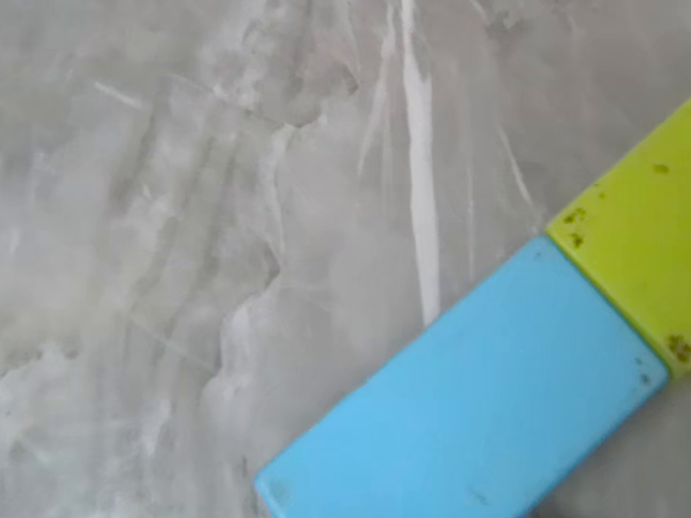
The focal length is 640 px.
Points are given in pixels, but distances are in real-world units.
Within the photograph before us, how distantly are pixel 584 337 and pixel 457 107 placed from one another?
5.4 centimetres

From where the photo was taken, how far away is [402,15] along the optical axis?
0.461ft

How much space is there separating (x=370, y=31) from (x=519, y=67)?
0.03 metres

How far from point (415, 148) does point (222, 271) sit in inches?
1.73

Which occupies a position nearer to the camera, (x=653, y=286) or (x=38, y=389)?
(x=653, y=286)

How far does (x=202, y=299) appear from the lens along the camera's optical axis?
0.13 metres

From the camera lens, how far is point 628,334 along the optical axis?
0.316ft

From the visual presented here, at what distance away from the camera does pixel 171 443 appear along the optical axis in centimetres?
11.8

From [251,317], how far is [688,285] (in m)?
0.07

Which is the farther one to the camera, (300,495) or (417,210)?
(417,210)

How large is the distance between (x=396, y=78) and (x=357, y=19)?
18mm

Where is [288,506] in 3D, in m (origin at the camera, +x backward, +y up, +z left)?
(-0.098, -0.033, 0.008)

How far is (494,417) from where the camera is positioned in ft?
0.32

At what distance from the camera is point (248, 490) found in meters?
0.11

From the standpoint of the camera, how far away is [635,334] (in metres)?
0.10

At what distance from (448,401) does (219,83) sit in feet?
0.27

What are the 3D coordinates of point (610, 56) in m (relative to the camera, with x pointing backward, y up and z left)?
(-0.128, 0.040, -0.056)

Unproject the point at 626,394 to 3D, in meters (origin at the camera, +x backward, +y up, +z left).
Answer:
(-0.094, -0.019, -0.042)

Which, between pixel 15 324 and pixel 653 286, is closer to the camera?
pixel 653 286

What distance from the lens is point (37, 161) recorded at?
0.469ft

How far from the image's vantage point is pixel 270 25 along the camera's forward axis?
145mm
